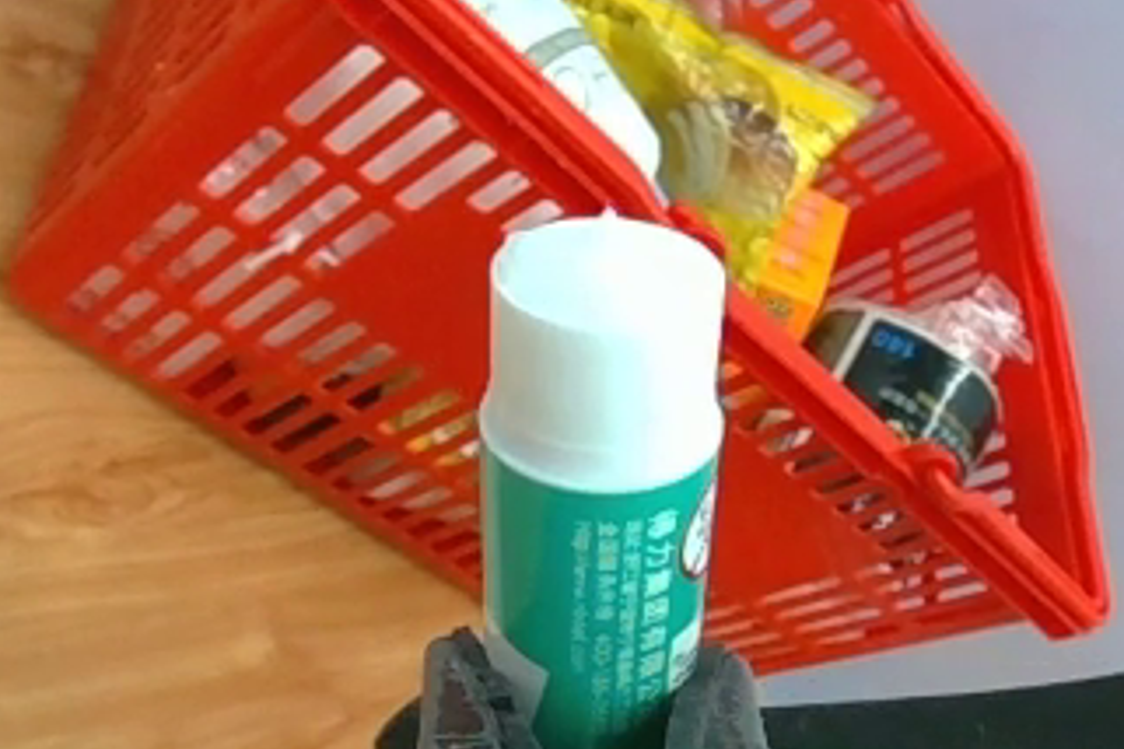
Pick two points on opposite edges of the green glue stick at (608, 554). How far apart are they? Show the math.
Physical size ~ 1.8 cm
Edges: (484, 551), (708, 557)
Size in pixels = sqrt((708 - 484)**2 + (557 - 551)**2) = 224 px
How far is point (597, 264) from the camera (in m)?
0.112
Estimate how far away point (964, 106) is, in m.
0.802
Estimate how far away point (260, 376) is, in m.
0.582
